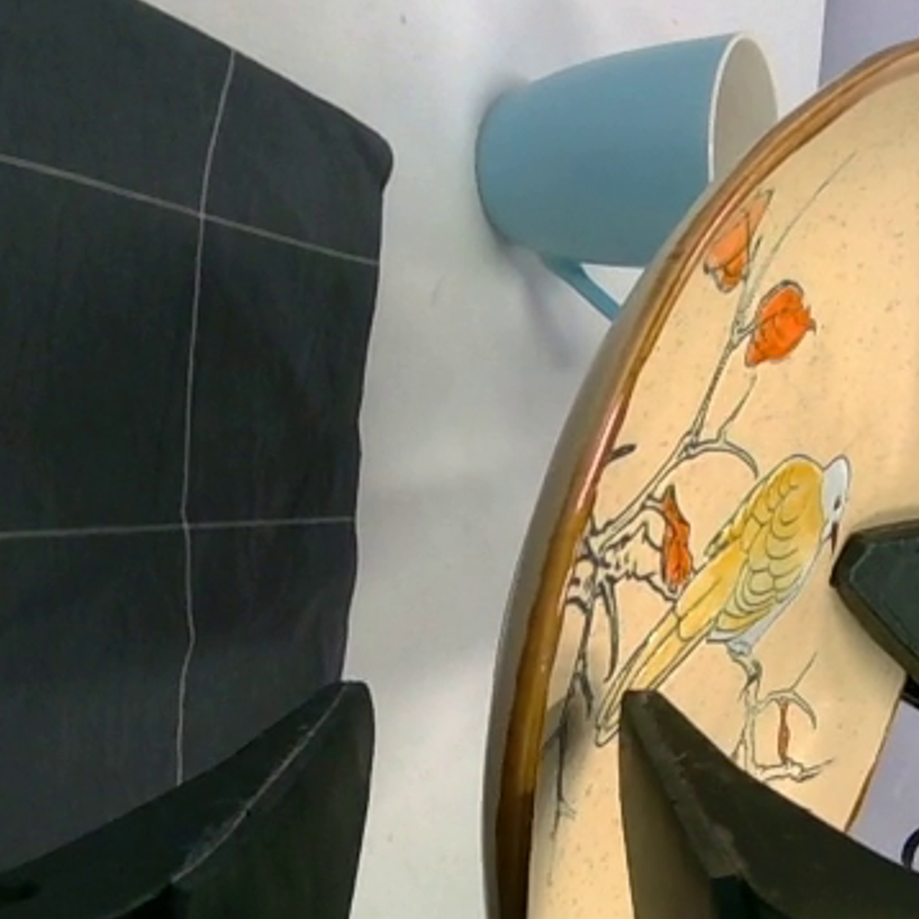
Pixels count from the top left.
<question>Would it be wrong to say the light blue mug is in the right half of the picture?</question>
<answer>no</answer>
<question>Suppose the lens faces south horizontally: is the light blue mug more to the west or east of the image centre?</question>
<answer>west</answer>
